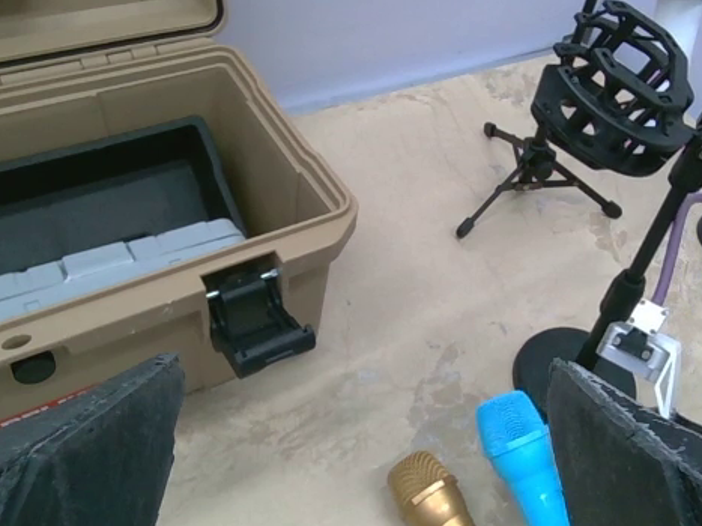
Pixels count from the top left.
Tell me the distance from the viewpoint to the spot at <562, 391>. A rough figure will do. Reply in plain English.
Relative to the camera, the spot at <562, 391> sits at a depth of 132 mm.
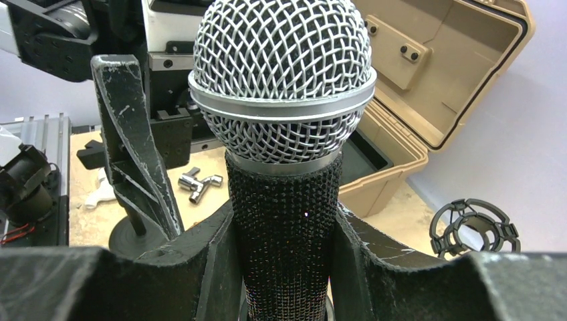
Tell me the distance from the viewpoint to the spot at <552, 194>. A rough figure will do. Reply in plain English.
Relative to the camera, the spot at <552, 194> sits at a depth of 462 mm.
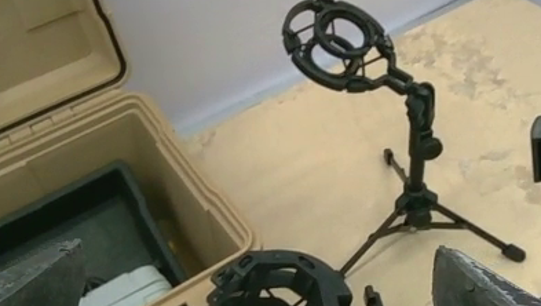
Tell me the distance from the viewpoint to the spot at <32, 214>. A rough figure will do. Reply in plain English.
Relative to the camera, the spot at <32, 214> sits at a depth of 540 mm.
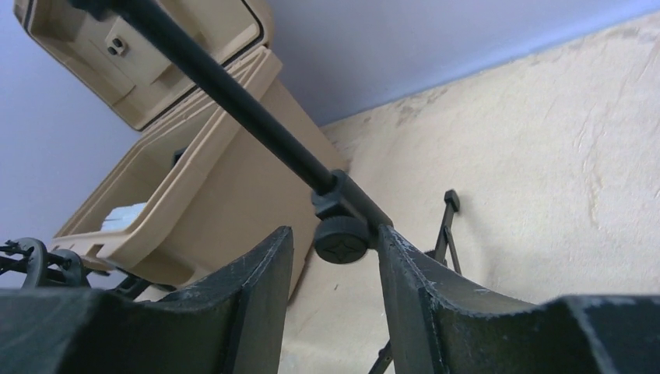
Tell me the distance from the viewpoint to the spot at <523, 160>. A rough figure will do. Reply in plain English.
Relative to the camera, the spot at <523, 160> sits at a depth of 281 mm.
